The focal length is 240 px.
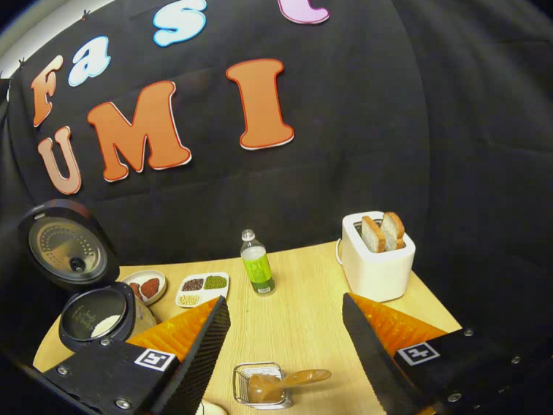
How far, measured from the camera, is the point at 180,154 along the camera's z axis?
2.268 feet

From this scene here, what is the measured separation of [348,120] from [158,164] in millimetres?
646

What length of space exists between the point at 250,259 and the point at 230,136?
421mm

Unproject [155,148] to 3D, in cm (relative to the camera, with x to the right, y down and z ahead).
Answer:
(-40.0, -21.5, 67.6)

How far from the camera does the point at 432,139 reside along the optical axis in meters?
0.676

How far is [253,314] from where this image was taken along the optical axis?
52.9 centimetres

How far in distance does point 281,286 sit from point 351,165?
486 mm

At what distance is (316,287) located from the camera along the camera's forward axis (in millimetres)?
592

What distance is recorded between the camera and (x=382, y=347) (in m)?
0.078

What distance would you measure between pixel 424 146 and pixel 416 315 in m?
0.658

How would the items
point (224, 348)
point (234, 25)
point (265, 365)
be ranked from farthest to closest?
point (234, 25)
point (224, 348)
point (265, 365)

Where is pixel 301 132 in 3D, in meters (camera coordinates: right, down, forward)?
(0.077, -0.263, 0.687)

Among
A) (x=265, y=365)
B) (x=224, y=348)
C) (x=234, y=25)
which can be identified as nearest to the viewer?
(x=265, y=365)

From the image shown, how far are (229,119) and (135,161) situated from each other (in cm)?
36.6

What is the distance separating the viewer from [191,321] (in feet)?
0.366

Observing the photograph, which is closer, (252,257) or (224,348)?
(224,348)

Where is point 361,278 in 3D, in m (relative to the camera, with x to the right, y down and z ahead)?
(0.179, 0.172, 0.449)

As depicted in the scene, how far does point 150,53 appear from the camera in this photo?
532 millimetres

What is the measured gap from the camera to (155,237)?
816 millimetres

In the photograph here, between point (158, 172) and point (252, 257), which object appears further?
point (158, 172)

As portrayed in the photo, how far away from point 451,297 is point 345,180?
713 millimetres

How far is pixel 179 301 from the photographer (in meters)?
0.590

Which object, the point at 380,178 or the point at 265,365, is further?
the point at 380,178
